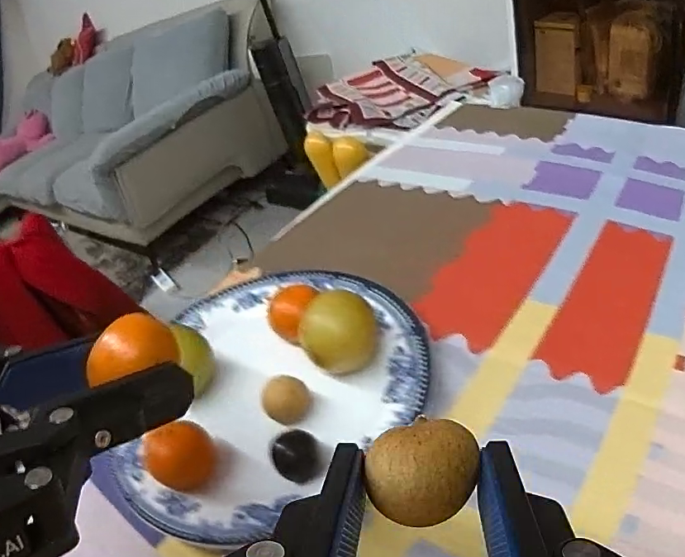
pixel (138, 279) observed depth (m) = 2.0
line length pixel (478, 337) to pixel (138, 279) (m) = 1.9
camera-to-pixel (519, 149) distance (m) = 0.5
